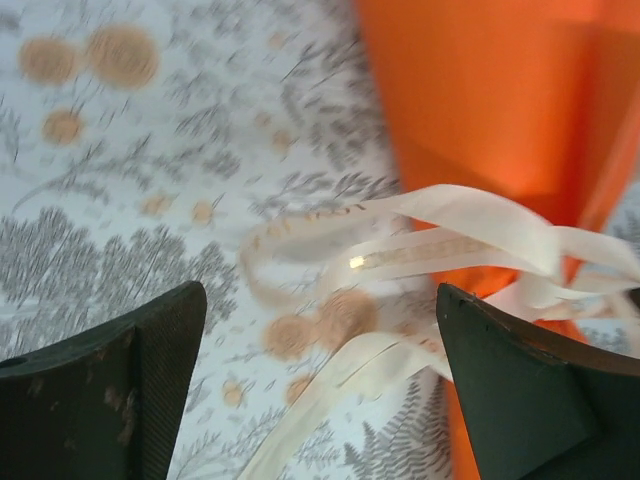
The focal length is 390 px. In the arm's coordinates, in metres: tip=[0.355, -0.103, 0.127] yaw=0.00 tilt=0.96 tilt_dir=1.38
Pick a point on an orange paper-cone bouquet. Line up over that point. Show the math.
Orange paper-cone bouquet: at (500, 89)
Going straight down, the gripper lands at: (275, 280)
Gap right in the picture ≈ 0.105 m
Gap up in the picture ≈ 0.102 m
Picture right, in the arm's axes = (cos(yaw), sin(yaw)) = (cos(0.00), sin(0.00)) = (1.000, 0.000)
Picture up, in the arm's axes = (-sin(yaw), cos(yaw)) = (0.000, 1.000)
Move = gap right × picture right + gap up × picture up = 0.105 × (1.000, 0.000) + 0.102 × (0.000, 1.000) = (0.105, 0.102) m
Goal = tip + move = (0.355, -0.103) + (0.105, 0.102) = (0.460, -0.001) m
Length of the move = √(0.105² + 0.102²) = 0.146 m
Lined up already (within 0.02 m)? 0.146 ≥ 0.02, so no
